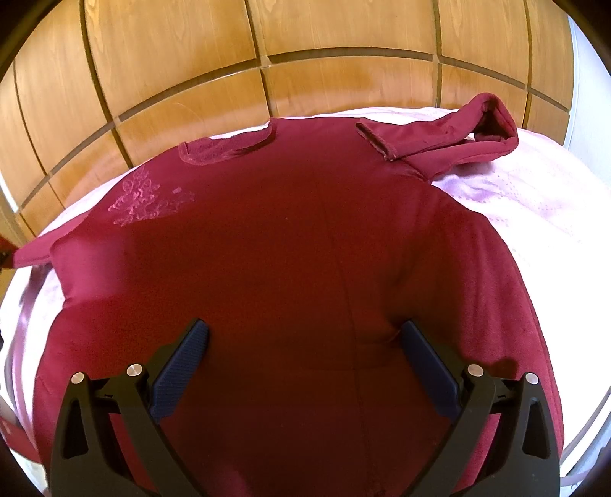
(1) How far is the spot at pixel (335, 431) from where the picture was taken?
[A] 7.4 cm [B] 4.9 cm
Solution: A
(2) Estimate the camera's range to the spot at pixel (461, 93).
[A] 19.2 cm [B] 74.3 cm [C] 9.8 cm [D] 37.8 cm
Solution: D
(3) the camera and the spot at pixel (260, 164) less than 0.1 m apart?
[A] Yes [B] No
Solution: B
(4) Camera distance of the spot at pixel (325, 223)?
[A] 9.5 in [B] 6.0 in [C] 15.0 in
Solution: B
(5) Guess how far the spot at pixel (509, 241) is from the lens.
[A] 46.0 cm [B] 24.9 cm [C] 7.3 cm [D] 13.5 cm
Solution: D
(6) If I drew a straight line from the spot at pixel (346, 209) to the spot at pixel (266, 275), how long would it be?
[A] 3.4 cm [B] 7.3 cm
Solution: B
